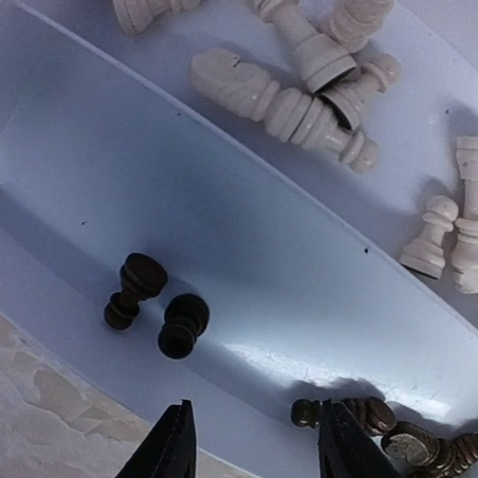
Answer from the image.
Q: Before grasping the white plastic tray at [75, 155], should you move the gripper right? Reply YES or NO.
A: NO.
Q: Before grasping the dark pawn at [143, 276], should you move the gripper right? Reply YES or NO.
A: NO.
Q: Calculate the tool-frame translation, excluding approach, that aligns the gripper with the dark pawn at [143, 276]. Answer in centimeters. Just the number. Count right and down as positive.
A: [-3.6, -2.4]
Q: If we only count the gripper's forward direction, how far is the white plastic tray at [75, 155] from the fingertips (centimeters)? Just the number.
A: 5.9
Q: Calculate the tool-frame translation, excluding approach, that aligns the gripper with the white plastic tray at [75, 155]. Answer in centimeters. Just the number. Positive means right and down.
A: [-6.4, -5.9]
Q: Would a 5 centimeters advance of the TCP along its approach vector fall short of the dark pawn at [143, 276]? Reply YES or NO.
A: NO.
